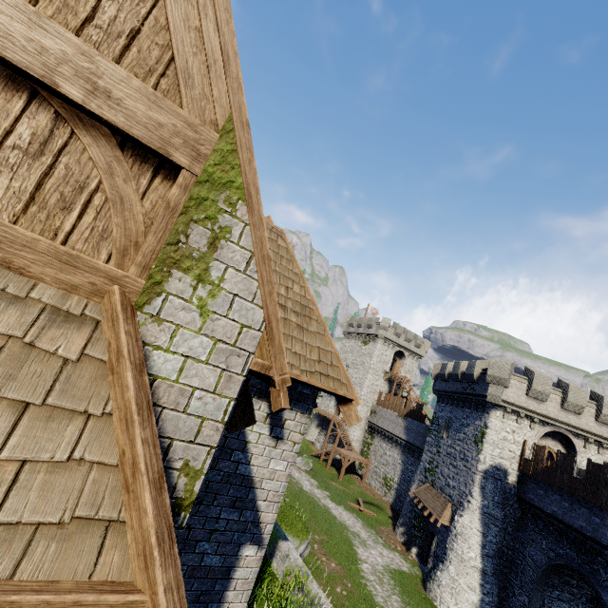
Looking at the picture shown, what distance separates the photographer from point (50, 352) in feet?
5.53

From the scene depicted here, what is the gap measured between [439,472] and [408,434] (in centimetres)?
1014

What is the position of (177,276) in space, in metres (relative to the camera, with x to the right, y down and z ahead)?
(-0.91, -0.19, 2.18)

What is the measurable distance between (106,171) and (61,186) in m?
0.29

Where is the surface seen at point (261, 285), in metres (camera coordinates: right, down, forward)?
(-0.34, -0.15, 2.47)

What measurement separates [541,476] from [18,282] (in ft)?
88.8

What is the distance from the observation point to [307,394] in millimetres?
6121

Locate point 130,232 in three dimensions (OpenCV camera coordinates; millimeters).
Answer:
(-1214, -502, 2129)

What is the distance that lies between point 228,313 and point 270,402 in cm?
383

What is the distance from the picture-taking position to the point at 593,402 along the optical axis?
22.4m

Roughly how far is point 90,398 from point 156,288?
0.78m

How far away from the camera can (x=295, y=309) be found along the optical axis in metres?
6.36

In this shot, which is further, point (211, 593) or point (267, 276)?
point (211, 593)

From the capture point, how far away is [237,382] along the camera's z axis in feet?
7.77

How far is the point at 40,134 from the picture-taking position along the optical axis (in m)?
1.91

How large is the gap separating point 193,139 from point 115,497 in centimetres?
232

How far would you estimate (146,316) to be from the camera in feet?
6.84

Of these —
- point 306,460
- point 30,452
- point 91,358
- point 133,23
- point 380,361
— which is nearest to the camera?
point 30,452

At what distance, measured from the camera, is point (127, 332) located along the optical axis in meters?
1.88

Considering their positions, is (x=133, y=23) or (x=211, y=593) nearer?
(x=133, y=23)

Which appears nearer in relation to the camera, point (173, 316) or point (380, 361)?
point (173, 316)

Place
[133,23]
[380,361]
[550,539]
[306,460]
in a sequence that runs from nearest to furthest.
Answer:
[133,23] < [550,539] < [306,460] < [380,361]

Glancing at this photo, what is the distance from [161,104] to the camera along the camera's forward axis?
2162 millimetres
